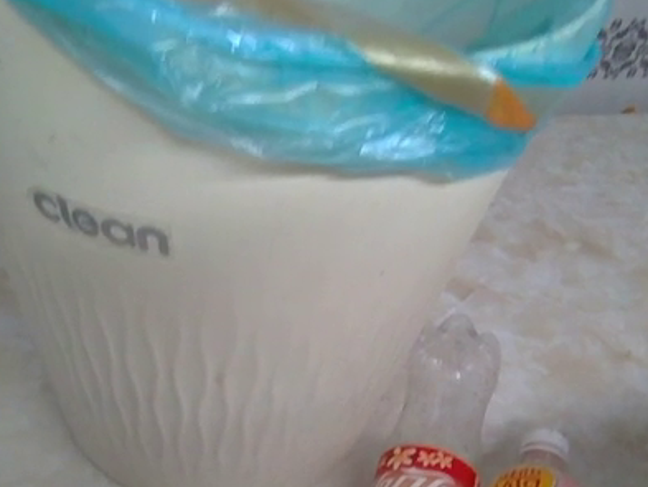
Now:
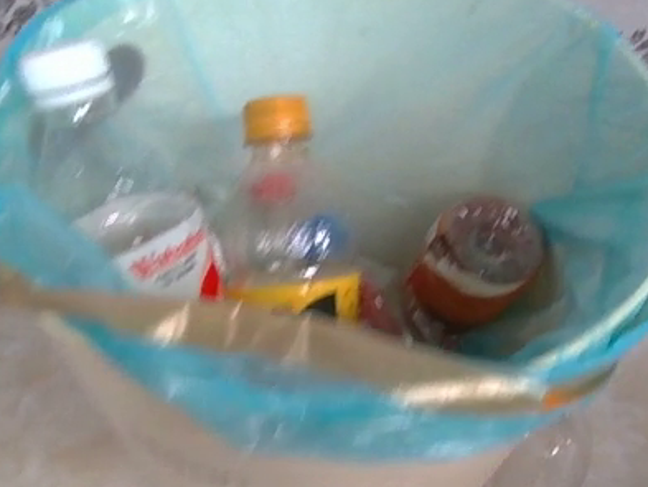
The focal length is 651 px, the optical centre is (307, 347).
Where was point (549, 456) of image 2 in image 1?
[454, 379]
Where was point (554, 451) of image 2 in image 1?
[458, 375]
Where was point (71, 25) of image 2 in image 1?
out of view
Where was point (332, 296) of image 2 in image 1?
hidden
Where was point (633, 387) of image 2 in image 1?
[533, 324]
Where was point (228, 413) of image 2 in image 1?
[167, 38]
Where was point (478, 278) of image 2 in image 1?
hidden
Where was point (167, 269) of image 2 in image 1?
hidden
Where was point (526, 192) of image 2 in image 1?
hidden
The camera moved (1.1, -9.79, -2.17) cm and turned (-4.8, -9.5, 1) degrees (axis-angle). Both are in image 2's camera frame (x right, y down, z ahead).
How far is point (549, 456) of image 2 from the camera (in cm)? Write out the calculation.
Same point in image 1: (454, 379)
Lens distortion: small
With the camera's turn undone = (454, 379) rotated by (4.8, 9.5, -1) degrees = (573, 321)
Shift in y = 321 - 456 = -135 px
Pixels from centre = 321 - 347 = -26 px
Depth = (focal length * move down - pixels from centre * move ahead) / shift = (651 * (-9.79) - (-26) * (-2.17)) / (-135) = (-6373.29 - 56.42) / (-135) = -6429.71 / (-135) = 47.6 cm
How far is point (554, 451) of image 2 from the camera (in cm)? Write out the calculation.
Same point in image 1: (458, 375)
Lens distortion: small
With the camera's turn undone = (458, 375) rotated by (4.8, 9.5, -1) degrees = (578, 317)
Shift in y = 317 - 451 = -134 px
Pixels from centre = 317 - 347 = -30 px
Depth = (focal length * move down - pixels from centre * move ahead) / shift = (651 * (-9.79) - (-30) * (-2.17)) / (-134) = (-6373.29 - 65.1) / (-134) = -6438.39 / (-134) = 48.0 cm
